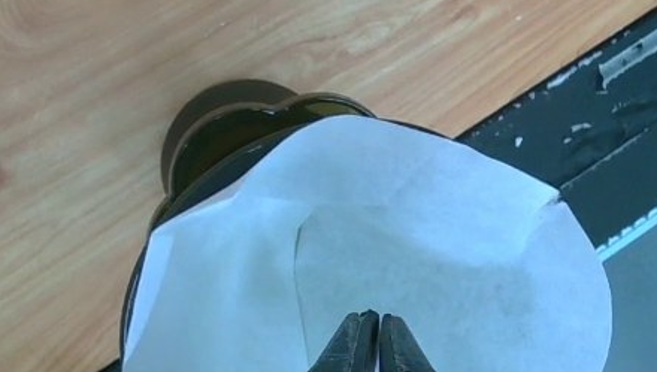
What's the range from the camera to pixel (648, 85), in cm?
Looks like 39.5 centimeters.
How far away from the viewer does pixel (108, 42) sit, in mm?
323 millimeters, roughly.
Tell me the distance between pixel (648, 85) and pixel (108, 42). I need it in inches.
Roughly 12.3 inches.
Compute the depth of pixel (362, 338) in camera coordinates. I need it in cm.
It's about 11.7 centimeters away.
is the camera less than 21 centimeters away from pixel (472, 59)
no
